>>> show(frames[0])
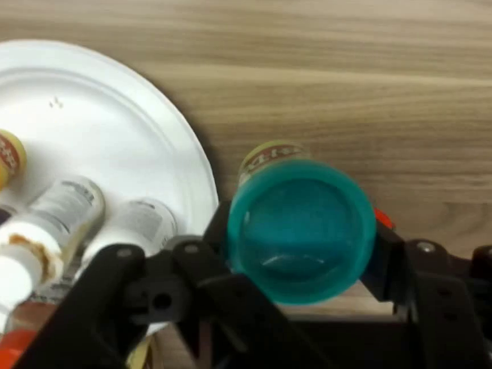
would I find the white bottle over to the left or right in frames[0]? Left
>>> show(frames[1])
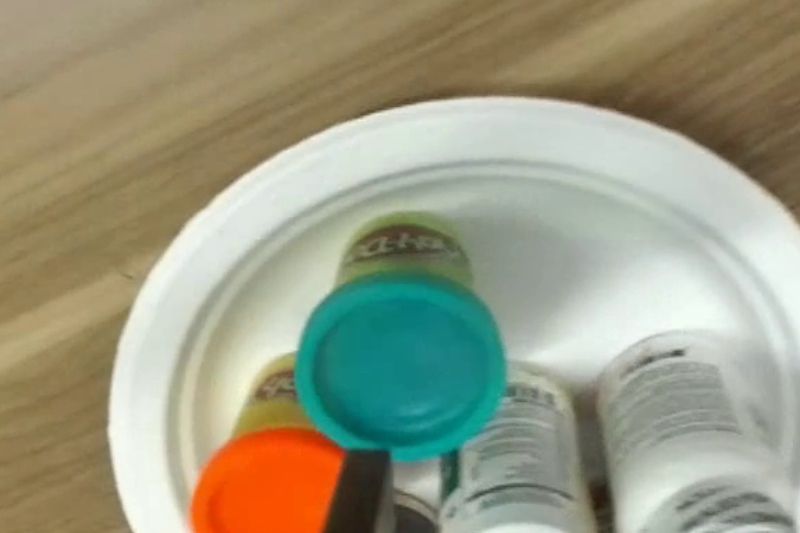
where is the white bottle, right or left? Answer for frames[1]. Right
